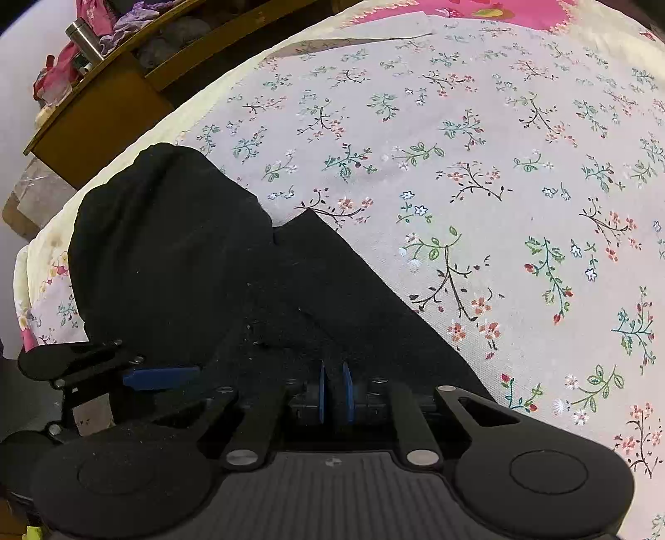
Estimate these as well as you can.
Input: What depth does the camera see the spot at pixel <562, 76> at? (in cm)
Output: About 20.4 cm.
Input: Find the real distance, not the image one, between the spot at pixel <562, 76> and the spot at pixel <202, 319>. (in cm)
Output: About 42.3 cm.
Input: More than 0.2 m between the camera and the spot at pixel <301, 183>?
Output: Yes.
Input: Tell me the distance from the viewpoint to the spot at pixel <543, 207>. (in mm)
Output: About 170 mm.
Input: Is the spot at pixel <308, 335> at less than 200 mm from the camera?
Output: Yes.
